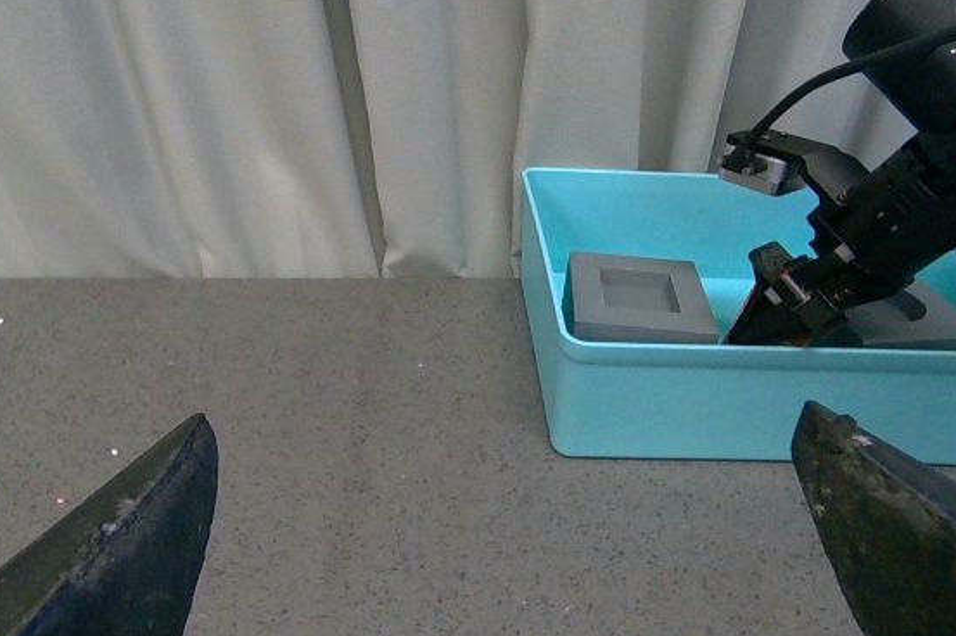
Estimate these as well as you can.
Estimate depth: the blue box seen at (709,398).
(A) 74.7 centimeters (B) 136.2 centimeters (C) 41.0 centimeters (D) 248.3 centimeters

C

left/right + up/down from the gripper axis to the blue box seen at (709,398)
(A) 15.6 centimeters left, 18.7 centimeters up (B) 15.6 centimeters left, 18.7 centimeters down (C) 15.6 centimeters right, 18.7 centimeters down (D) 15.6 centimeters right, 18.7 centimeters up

C

